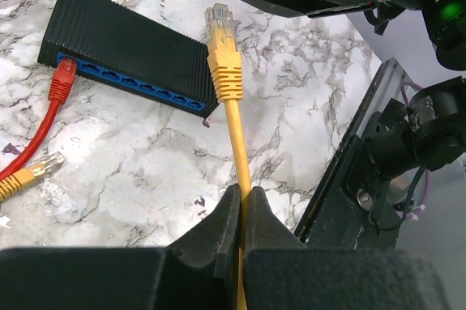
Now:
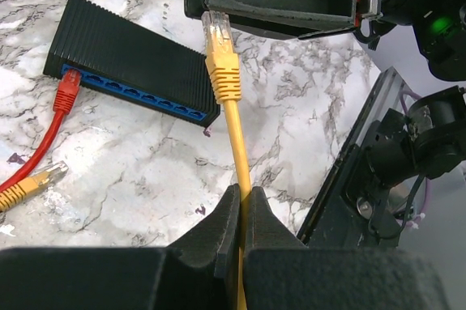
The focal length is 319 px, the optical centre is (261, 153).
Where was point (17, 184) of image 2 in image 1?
[12, 176]
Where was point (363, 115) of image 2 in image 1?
[364, 106]
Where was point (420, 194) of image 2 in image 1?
[420, 186]
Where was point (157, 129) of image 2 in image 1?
[155, 119]
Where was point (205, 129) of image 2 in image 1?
[204, 119]
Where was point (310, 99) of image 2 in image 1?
[311, 90]
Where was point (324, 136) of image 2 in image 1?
[324, 127]
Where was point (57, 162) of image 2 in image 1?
[53, 153]
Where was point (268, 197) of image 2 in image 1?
[268, 190]
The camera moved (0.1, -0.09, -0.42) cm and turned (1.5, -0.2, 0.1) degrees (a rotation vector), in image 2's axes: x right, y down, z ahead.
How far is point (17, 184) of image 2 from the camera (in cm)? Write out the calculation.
Same point in image 1: (12, 176)
Lens distortion: small
Without the rotation = (12, 176) rotated by (-1.5, 0.2, -0.1) degrees = (13, 185)
Disparity in x = 13 − 17 = -4 px, too small to triangulate
Estimated depth ≈ 19.3 cm
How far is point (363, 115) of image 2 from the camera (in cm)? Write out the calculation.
Same point in image 1: (364, 106)
Lens distortion: small
Without the rotation = (364, 106) rotated by (-1.5, 0.2, -0.1) degrees = (365, 114)
Disparity in x = 365 − 363 = 2 px, too small to triangulate
Estimated depth ≈ 52.4 cm
